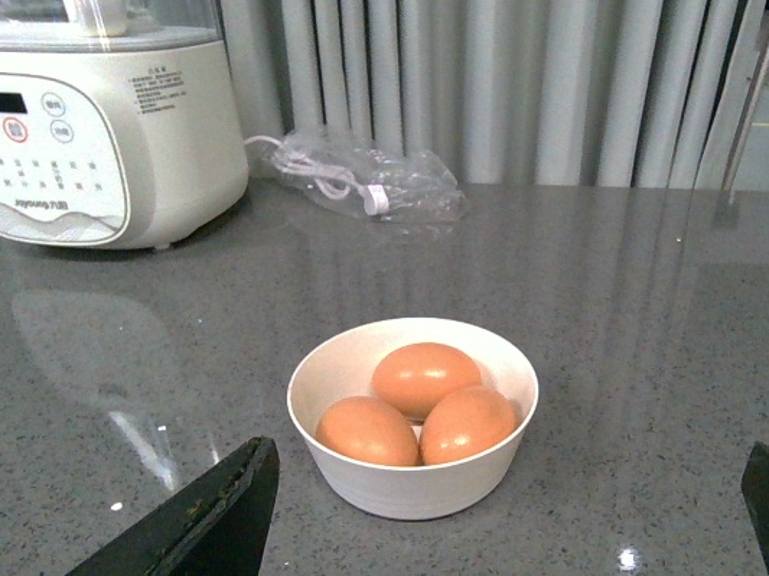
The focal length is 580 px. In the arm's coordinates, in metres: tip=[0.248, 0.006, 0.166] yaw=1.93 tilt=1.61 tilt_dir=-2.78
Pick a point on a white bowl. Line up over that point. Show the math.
White bowl: pixel (334, 373)
Spot straight below the gripper: below the image
Gap right in the image ≈ -0.074 m
Gap up in the image ≈ 0.176 m
Image right, in the arm's axes = (cos(yaw), sin(yaw)) = (cos(1.93), sin(1.93)) = (-0.352, 0.936)
Image up, in the arm's axes = (-sin(yaw), cos(yaw)) = (-0.936, -0.352)
Move = gap right × image right + gap up × image up = -0.074 × (-0.352, 0.936) + 0.176 × (-0.936, -0.352) = (-0.139, -0.131) m
Target = tip + move = (0.248, 0.006) + (-0.139, -0.131) = (0.109, -0.125) m
Distance to move = √((-0.139)² + (-0.131)²) = 0.191 m
Lined up already (within 0.02 m)? 0.191 ≥ 0.02, so no
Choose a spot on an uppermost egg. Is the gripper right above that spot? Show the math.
Uppermost egg: pixel (420, 373)
Spot straight below the gripper: below the image
Gap right in the image ≈ -0.028 m
Gap up in the image ≈ 0.172 m
Image right, in the arm's axes = (cos(yaw), sin(yaw)) = (cos(1.93), sin(1.93)) = (-0.352, 0.936)
Image up, in the arm's axes = (-sin(yaw), cos(yaw)) = (-0.936, -0.352)
Move = gap right × image right + gap up × image up = -0.028 × (-0.352, 0.936) + 0.172 × (-0.936, -0.352) = (-0.151, -0.087) m
Target = tip + move = (0.248, 0.006) + (-0.151, -0.087) = (0.097, -0.081) m
Distance to move = √((-0.151)² + (-0.087)²) = 0.174 m
Lined up (within 0.02 m)? 0.174 ≥ 0.02, so no
